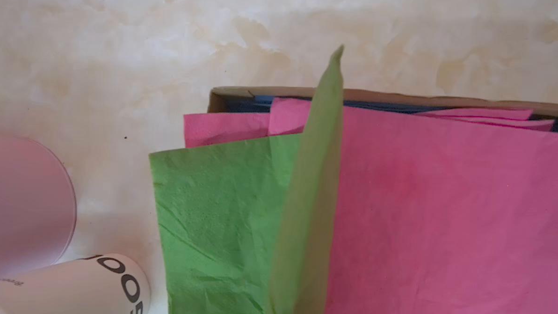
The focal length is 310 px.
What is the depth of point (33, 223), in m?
0.217
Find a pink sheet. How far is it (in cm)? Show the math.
Pixel: (225, 126)
Edges: (184, 131), (268, 125)
Size in the image = √((268 − 184)² + (131 − 125)²) = 84 px
Physical size ≈ 4.6 cm
Depth = focal length × physical size ÷ size in the image = 310 × 4.6 ÷ 84 = 17.0 cm
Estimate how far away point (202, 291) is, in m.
0.180
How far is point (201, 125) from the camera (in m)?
0.164
